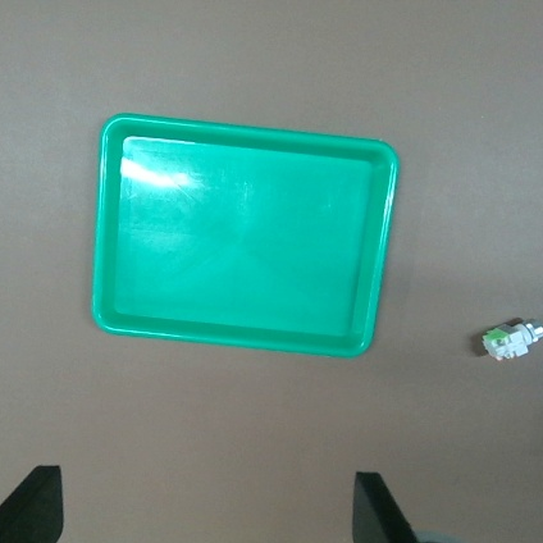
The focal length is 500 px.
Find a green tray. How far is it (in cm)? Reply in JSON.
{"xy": [242, 236], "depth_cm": 60.0}
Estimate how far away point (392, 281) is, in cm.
61.0
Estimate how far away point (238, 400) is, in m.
0.641
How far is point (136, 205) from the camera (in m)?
0.593
